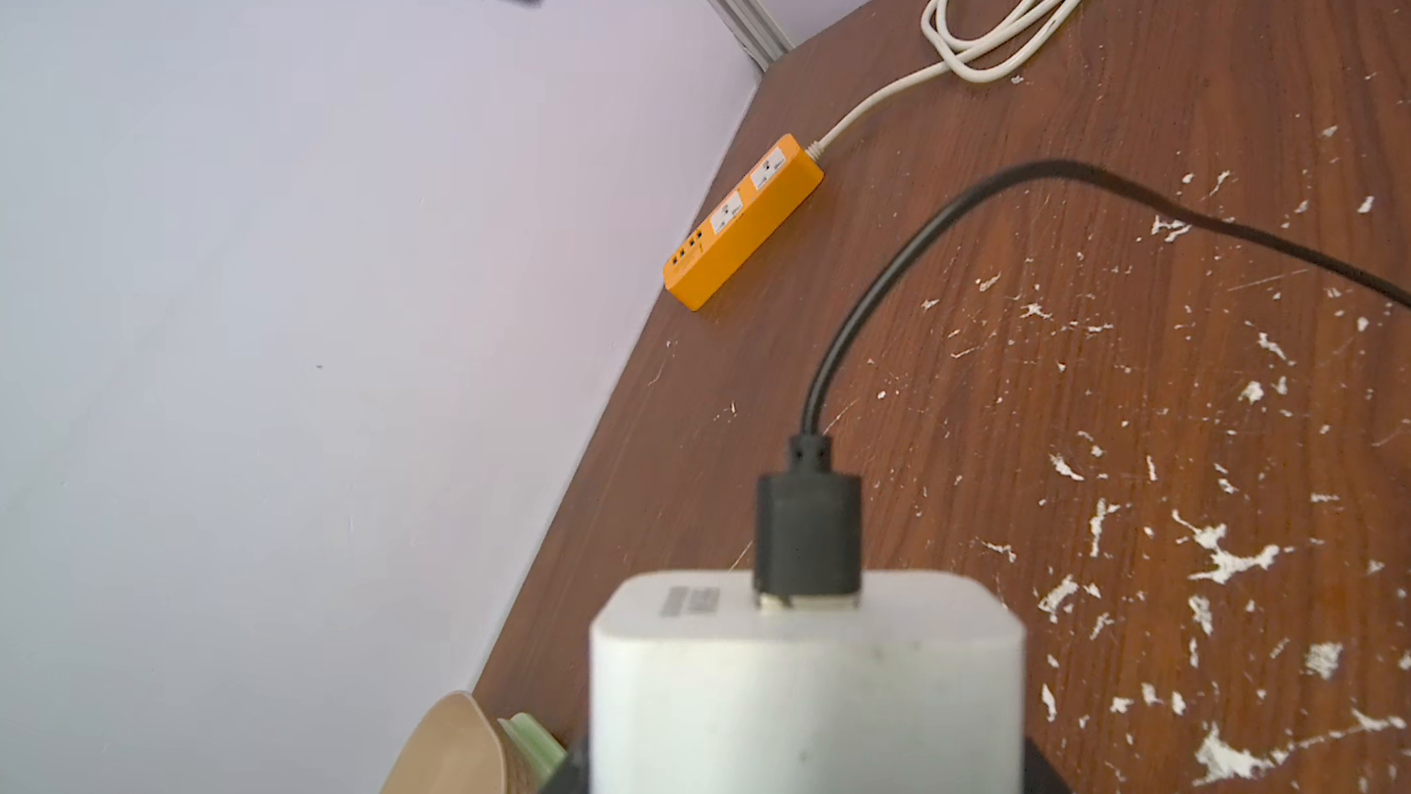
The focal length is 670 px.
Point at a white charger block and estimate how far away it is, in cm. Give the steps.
Position in the image: (808, 744)
Edges: (593, 741), (1021, 741)
Apparent size = 1021 - 593 = 428 px
Physical size ≈ 4.3 cm
Distance from the camera = focal length * physical size / apparent size = 670 * 4.3 / 428 = 6.7 cm
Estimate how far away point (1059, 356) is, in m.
0.30
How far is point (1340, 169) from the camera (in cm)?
26.2
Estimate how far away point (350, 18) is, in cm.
51.0
